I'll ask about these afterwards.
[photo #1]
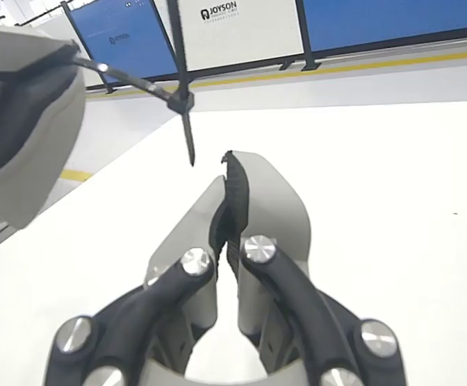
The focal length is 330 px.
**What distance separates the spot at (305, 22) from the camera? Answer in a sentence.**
The distance between the lens and the spot at (305, 22) is 7.5 ft.

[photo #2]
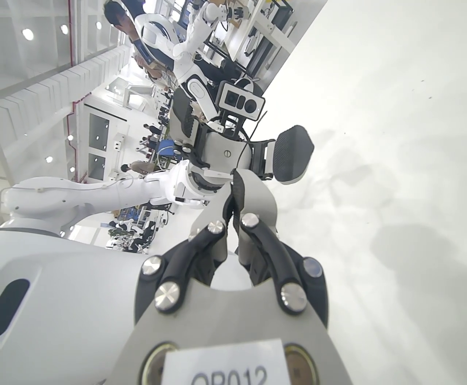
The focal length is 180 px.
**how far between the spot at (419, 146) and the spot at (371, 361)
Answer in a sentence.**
The real-world distance between the spot at (419, 146) and the spot at (371, 361) is approximately 0.8 ft.

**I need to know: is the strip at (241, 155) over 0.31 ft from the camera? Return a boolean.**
true

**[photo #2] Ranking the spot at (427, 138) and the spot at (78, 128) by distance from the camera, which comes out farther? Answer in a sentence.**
Checking the spot at (427, 138) against the spot at (78, 128), the farther from the camera turns out to be the spot at (78, 128).

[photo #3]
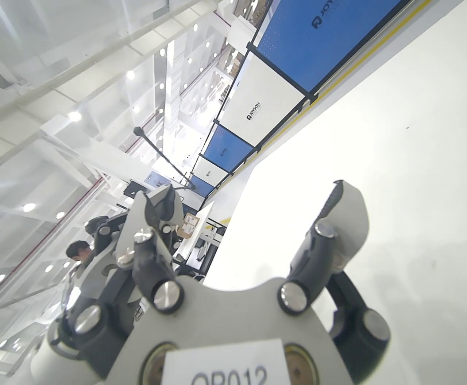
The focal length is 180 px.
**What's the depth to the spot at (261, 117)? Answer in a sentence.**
Looking through the camera, the spot at (261, 117) is about 9.0 ft away.

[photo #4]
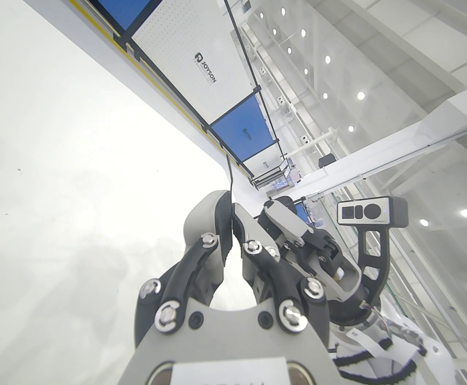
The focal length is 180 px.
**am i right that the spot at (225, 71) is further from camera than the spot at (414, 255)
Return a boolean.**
false

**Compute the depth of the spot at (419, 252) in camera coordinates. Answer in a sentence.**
The estimated depth of the spot at (419, 252) from the camera is 13.4 ft.

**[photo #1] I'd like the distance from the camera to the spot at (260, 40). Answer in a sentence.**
The spot at (260, 40) has a depth from the camera of 8.2 ft.

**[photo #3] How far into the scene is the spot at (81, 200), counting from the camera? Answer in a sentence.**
Looking through the camera, the spot at (81, 200) is about 18.9 ft away.

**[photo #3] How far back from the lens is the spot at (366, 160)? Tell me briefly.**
The depth of the spot at (366, 160) is 0.8 ft.

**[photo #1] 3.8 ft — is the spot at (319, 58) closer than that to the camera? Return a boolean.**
false

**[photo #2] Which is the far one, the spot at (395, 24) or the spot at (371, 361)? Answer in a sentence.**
Between the spot at (371, 361) and the spot at (395, 24), the one that lies farther from the camera is the spot at (395, 24).

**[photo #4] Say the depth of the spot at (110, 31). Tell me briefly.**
The spot at (110, 31) sits 4.9 ft from the camera.

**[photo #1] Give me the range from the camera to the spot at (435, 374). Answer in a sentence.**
The distance from the camera to the spot at (435, 374) comes out to 0.6 ft.

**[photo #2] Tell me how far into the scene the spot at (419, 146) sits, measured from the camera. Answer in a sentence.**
The picture puts the spot at (419, 146) at a depth of 0.6 ft.

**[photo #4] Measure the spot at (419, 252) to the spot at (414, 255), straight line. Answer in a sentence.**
A straight line from the spot at (419, 252) to the spot at (414, 255) would be 0.5 ft long.

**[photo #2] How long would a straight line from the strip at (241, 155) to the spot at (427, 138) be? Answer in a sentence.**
A straight line from the strip at (241, 155) to the spot at (427, 138) would be 0.7 ft long.

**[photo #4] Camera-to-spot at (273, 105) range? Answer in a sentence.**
The spot at (273, 105) has a depth from the camera of 19.5 ft.

